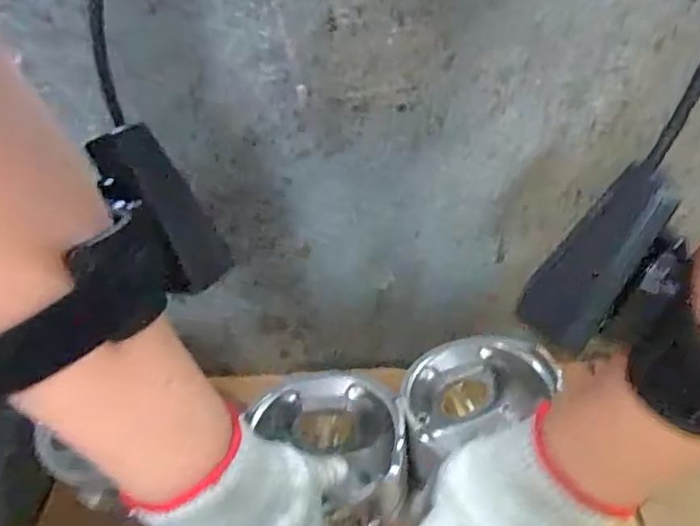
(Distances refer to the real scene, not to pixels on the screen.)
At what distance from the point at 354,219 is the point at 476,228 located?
0.299ft

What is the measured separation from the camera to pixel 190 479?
22.4 centimetres

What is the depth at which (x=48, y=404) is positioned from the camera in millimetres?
190

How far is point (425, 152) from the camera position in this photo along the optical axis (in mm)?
383

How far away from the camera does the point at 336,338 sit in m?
0.50

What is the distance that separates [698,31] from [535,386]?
0.770 feet

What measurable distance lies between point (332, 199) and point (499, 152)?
0.12 m

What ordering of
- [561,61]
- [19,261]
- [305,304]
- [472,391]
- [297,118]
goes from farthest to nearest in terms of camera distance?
[305,304], [472,391], [297,118], [561,61], [19,261]

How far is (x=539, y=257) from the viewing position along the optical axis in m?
0.43

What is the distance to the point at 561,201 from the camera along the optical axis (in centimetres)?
39.5

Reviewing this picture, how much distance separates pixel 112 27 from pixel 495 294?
31.5 cm

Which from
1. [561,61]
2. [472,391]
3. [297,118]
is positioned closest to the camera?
[561,61]

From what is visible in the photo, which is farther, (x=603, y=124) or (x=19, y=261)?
(x=603, y=124)

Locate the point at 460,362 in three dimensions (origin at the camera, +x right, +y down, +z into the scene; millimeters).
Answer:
(84, 75, 407)

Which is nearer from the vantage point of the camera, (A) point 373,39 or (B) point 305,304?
(A) point 373,39

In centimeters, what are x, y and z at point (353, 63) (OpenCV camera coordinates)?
(0.4, -11.4, 35.2)

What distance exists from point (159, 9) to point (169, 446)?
242 mm

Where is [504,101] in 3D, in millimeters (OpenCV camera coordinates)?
(97, -97, 358)

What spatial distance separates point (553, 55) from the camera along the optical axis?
0.34 m

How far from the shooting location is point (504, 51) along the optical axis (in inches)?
13.36

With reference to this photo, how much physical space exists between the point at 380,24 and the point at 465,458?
0.800 feet

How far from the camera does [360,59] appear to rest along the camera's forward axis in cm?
35.1

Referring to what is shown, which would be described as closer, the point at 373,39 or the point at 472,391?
the point at 373,39
